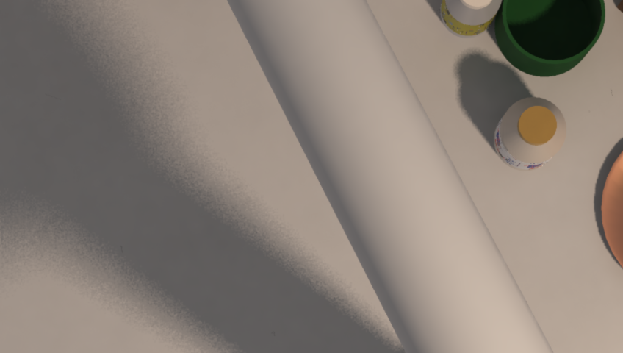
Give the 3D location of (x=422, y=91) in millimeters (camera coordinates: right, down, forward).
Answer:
(92, -70, 2124)

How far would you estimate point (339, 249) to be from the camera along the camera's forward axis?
211.2 centimetres

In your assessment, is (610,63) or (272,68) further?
(610,63)

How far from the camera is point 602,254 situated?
211.2cm

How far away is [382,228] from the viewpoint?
4.913ft

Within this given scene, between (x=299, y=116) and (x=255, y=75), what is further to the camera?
(x=255, y=75)

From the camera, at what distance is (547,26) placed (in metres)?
2.125

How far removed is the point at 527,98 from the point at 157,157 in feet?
1.025

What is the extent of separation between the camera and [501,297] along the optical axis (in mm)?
1476

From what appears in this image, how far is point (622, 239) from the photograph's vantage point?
6.893ft

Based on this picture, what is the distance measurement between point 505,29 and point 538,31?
8.6 centimetres

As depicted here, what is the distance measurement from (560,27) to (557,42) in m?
0.013

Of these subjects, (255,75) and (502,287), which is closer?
(502,287)

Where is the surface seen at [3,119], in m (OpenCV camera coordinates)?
(-0.255, -0.047, 2.121)

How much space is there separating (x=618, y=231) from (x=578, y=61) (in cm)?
14.3

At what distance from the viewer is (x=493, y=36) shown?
212.8 cm

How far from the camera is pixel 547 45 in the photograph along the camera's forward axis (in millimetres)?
2123
